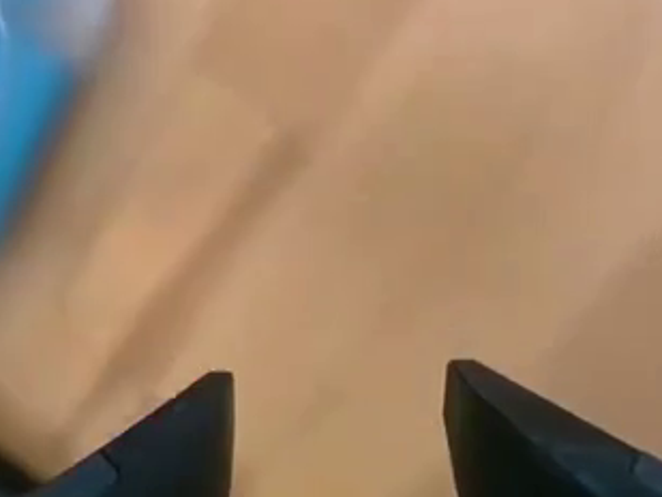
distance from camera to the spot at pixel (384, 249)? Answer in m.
0.224 m.

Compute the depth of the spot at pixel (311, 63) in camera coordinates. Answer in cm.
21.5 cm.

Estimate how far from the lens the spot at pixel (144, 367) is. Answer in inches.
9.5 in.

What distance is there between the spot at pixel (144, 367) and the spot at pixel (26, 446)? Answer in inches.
2.5 in.

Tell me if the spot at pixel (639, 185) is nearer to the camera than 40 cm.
Yes.

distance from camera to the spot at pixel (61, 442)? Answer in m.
0.253 m.

